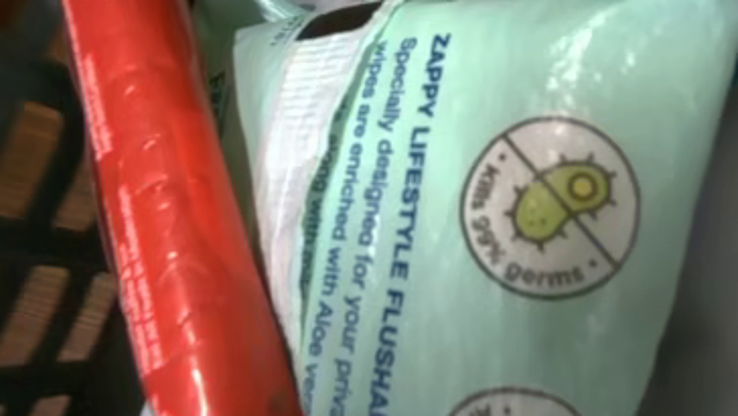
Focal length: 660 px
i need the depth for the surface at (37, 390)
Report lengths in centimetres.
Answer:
17.7 centimetres
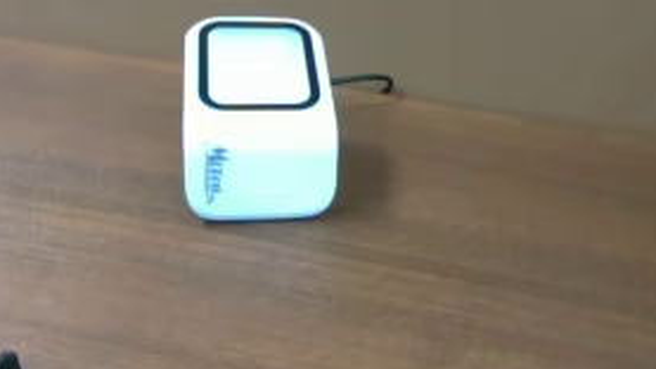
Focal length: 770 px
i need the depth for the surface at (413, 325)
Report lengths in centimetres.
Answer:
39.3 centimetres
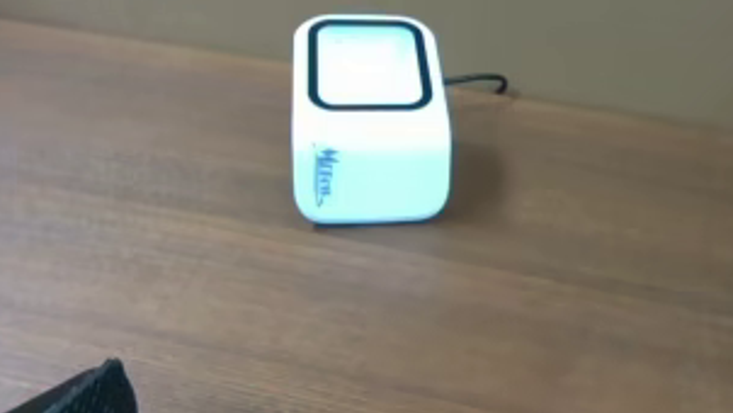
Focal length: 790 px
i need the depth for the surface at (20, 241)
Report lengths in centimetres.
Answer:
46.2 centimetres
